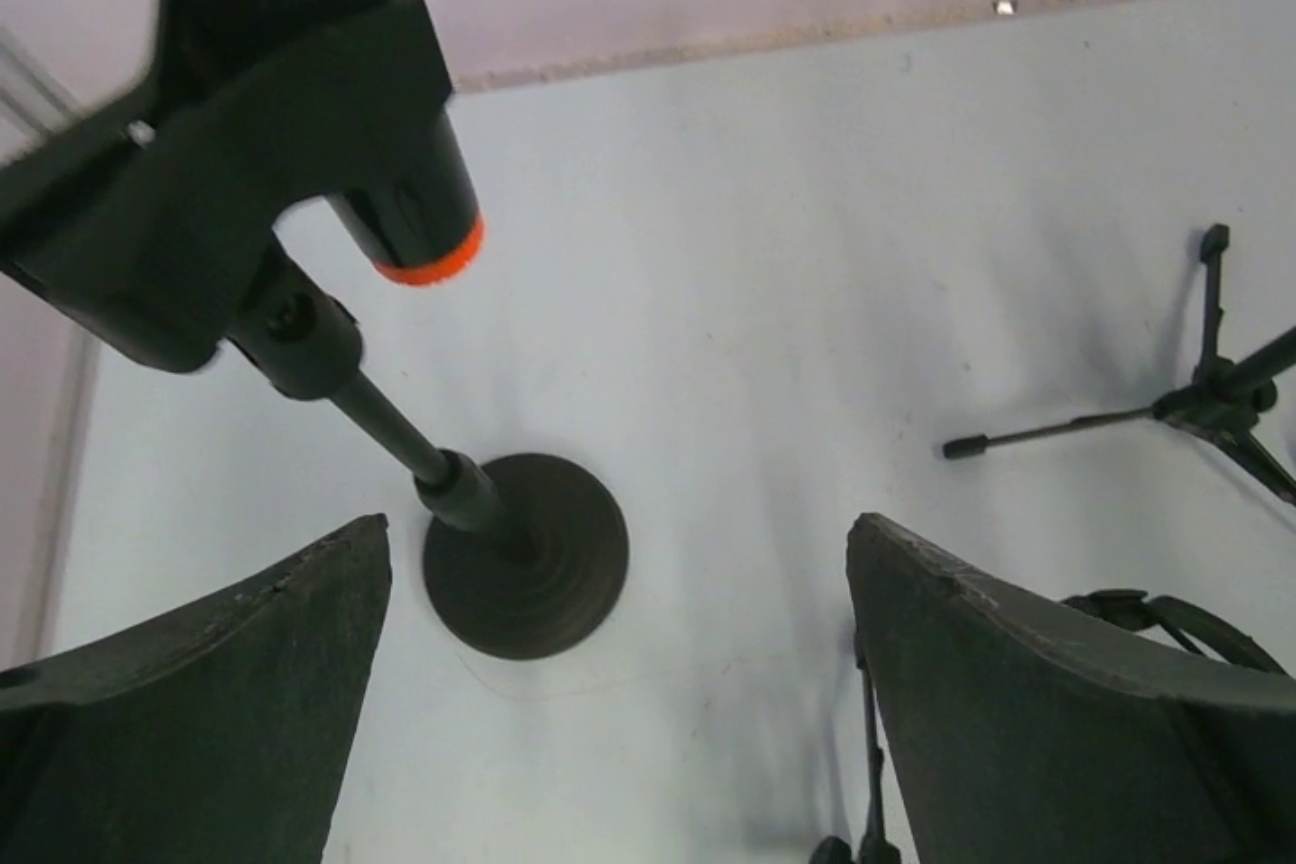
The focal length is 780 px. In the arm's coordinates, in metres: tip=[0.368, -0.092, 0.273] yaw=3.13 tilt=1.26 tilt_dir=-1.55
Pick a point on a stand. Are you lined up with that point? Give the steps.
Stand: at (1217, 409)
Spot straight below the gripper: (676, 664)
Offset right in the image ≈ 0.267 m
Offset up in the image ≈ 0.111 m
Image right, in the arm's axes = (cos(yaw), sin(yaw)) = (cos(3.13), sin(3.13)) = (-1.000, 0.012)
Image up, in the arm's axes = (-sin(yaw), cos(yaw)) = (-0.012, -1.000)
Move = offset right × image right + offset up × image up = 0.267 × (-1.000, 0.012) + 0.111 × (-0.012, -1.000) = (-0.268, -0.108) m
New position = tip + move = (0.368, -0.092) + (-0.268, -0.108) = (0.100, -0.200) m
Distance to move = √((-0.268)² + (-0.108)²) = 0.289 m
Lined up (within 0.02 m)? 0.289 ≥ 0.02, so no
